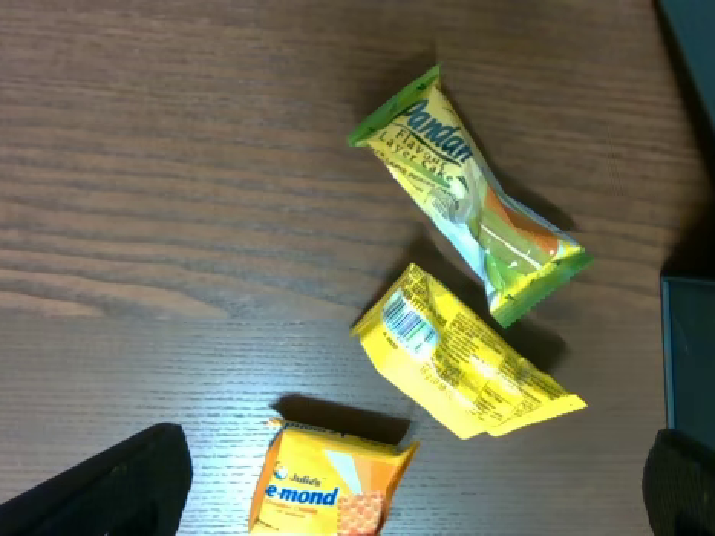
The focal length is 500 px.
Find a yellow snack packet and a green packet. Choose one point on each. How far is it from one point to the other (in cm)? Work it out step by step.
Yellow snack packet: at (438, 352), depth: about 23.0 cm
Green packet: at (521, 253), depth: about 22.8 cm
Offset in the image plane: about 5.9 cm
Depth offset = 23.0 - 22.8 = 0.2 cm
Distance = sqrt(offset in the image plane^2 + depth offset^2) = sqrt(5.9^2 + 0.2^2) = 5.9 cm
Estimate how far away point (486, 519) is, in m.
0.273
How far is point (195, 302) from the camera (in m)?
0.245
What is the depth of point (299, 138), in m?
0.244
